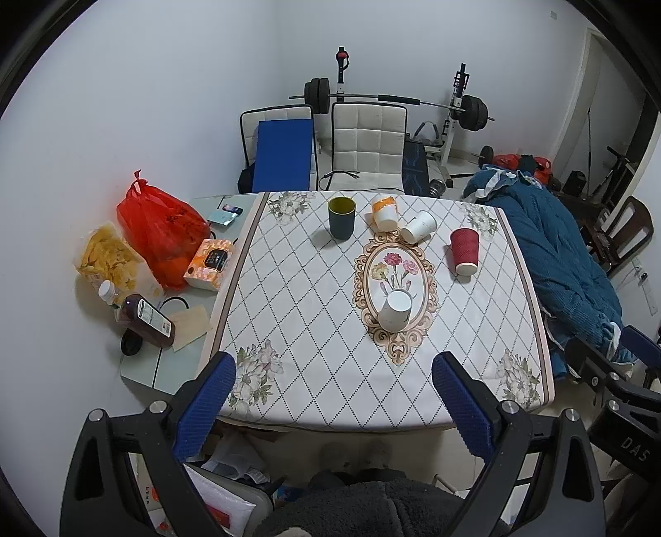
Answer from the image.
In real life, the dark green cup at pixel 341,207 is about 0.113 m long.
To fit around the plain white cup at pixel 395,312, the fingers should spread 0.057 m.
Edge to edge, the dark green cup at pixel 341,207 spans 0.063 m.
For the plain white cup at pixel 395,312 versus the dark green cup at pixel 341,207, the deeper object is the dark green cup.
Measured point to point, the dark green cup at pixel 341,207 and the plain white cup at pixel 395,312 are 0.320 m apart.
